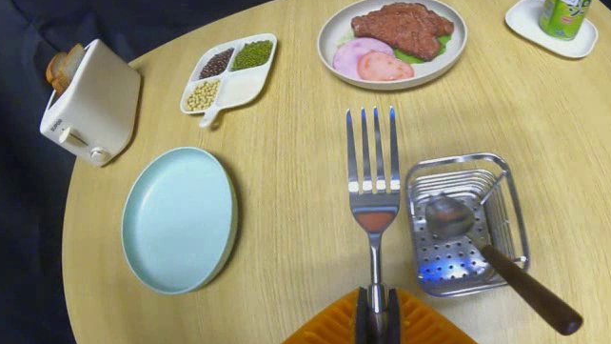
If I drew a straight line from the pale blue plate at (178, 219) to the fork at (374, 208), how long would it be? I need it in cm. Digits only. 33.2
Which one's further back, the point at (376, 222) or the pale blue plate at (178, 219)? pale blue plate at (178, 219)
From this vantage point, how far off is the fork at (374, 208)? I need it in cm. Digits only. 15.2
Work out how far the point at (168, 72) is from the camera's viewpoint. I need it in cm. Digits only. 60.1
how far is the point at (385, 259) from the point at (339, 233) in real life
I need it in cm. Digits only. 5.8
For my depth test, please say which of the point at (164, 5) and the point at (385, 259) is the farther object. point at (164, 5)
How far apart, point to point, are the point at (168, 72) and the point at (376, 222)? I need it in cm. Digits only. 62.6
